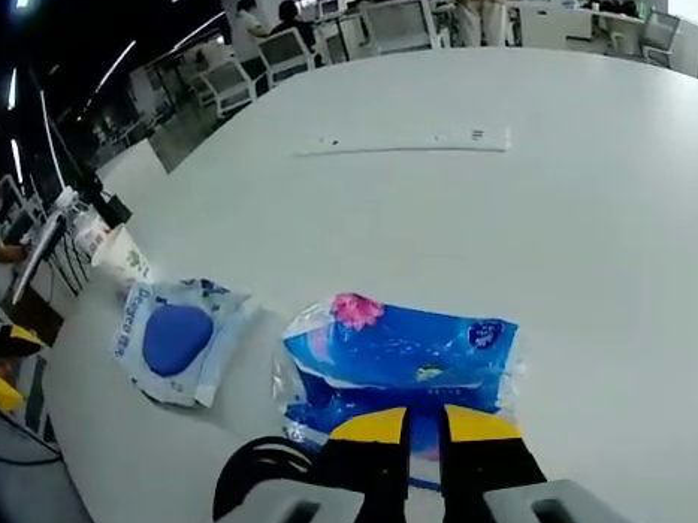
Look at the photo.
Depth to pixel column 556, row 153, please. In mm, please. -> Roughly 277 mm
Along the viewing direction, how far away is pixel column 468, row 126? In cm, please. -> Roughly 36.3 cm
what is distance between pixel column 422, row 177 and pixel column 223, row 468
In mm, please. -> Roughly 319 mm
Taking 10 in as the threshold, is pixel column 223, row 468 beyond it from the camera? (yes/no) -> No
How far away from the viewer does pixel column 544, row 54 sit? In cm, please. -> Roughly 54.1 cm
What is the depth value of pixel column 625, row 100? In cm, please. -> Roughly 31.9 cm
